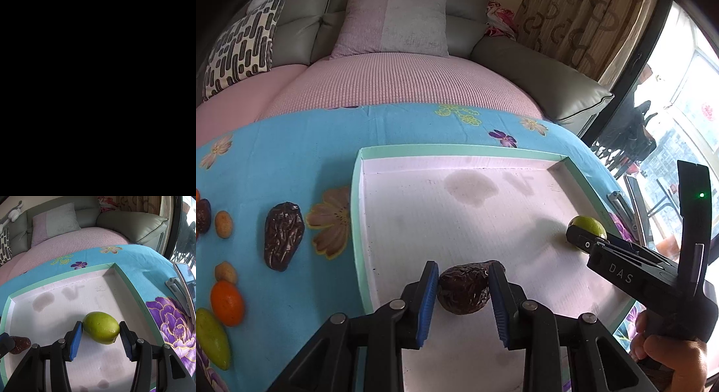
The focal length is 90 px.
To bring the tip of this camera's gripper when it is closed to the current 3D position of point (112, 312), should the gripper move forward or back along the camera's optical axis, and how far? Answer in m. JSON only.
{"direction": "forward", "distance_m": 0.023}

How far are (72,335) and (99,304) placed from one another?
0.085 m

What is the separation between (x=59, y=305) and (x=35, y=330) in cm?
7.0

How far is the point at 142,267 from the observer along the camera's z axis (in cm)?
22.1

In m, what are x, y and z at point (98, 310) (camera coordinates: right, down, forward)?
(0.001, 0.027, 0.154)

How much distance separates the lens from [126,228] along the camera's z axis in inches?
15.43

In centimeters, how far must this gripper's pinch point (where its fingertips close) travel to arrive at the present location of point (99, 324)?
2.9

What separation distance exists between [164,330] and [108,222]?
0.714 meters

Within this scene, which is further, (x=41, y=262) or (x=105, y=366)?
(x=41, y=262)

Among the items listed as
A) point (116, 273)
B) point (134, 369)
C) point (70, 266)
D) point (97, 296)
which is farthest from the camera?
point (70, 266)

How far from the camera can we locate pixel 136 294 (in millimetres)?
140

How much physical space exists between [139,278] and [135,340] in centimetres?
15.3

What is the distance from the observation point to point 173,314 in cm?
12.7

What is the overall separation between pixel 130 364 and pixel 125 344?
0.164 feet

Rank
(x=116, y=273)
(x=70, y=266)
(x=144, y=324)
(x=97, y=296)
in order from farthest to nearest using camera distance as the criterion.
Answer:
1. (x=70, y=266)
2. (x=116, y=273)
3. (x=97, y=296)
4. (x=144, y=324)

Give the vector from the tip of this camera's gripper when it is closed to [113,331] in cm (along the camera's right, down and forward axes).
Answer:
(1.4, -0.2, -3.0)

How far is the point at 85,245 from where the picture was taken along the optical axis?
352mm

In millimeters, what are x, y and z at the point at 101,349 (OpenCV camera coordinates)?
(5, 78, 114)

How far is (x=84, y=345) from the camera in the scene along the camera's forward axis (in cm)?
11.9

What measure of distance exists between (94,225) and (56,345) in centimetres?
92.0

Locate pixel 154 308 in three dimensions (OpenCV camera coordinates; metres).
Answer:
(0.101, 0.025, 0.141)

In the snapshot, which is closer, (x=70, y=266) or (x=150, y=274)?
(x=150, y=274)

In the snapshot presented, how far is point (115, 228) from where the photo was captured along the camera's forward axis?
46.9 cm

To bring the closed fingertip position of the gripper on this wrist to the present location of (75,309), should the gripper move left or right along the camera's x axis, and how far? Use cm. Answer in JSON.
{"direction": "left", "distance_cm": 4.3}

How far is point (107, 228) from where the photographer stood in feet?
1.729

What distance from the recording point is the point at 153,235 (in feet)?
1.148

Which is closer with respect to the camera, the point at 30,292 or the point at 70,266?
the point at 30,292
